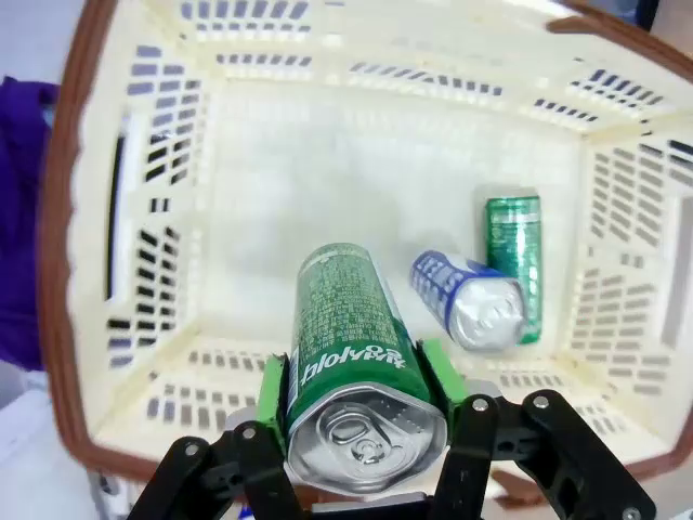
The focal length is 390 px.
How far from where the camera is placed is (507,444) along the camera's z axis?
0.334ft

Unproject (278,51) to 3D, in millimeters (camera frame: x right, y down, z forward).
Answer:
(-49, -153, 249)

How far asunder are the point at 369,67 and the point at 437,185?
0.12m

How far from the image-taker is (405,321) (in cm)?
35.5

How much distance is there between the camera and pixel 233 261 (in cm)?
34.3

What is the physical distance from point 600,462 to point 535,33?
19.8cm

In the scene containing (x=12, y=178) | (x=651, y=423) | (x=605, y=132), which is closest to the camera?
(x=651, y=423)

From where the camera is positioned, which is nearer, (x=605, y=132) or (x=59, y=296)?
(x=59, y=296)

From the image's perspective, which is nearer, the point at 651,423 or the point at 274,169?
the point at 651,423

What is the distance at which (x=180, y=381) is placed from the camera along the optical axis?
0.828ft

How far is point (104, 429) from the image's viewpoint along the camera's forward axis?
17.0cm

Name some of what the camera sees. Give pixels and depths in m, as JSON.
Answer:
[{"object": "smooth green can", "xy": [349, 368], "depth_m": 0.120}]

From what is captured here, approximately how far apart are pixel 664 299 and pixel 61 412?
0.38 metres

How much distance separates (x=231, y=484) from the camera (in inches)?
3.94

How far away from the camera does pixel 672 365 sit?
20.0cm

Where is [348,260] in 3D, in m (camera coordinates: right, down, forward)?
(0.001, -0.003, 0.212)

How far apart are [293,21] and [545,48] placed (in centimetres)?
14.7

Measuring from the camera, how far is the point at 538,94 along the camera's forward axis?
26.1cm
